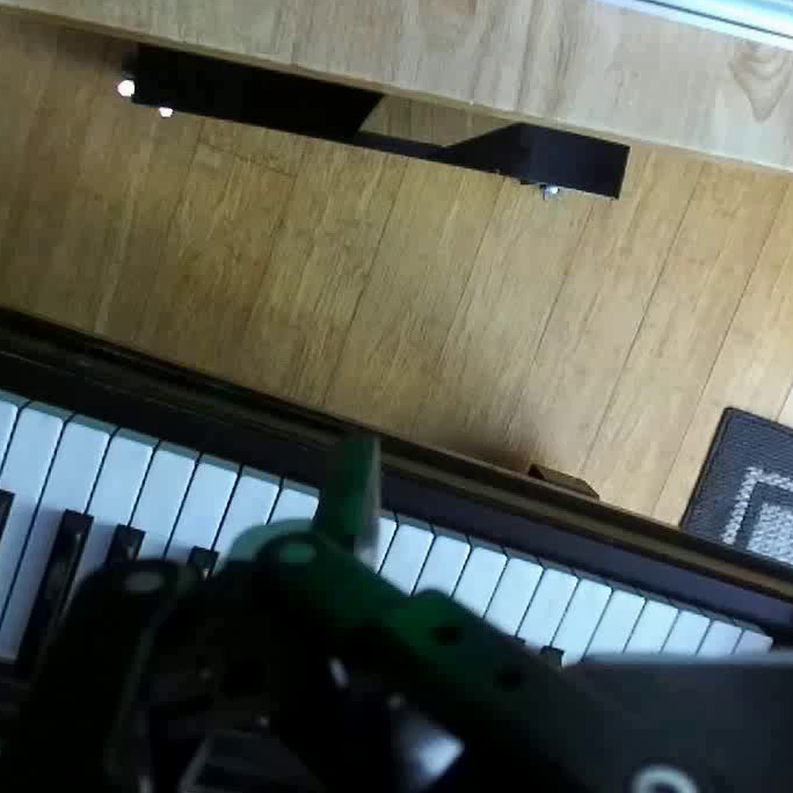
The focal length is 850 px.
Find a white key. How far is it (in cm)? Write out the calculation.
Location: (84, 436)
Opposite edges: (9, 659), (91, 420)
Span in pixels = √((91 − 9)² + (659 − 420)²) = 253 px
Actual span ≈ 14.7 cm
Depth = focal length × actual span / span in pixels = 850 × 14.7 / 253 = 49.4 cm
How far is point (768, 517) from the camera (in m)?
1.318
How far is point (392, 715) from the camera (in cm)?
9.2
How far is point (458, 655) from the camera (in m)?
0.089
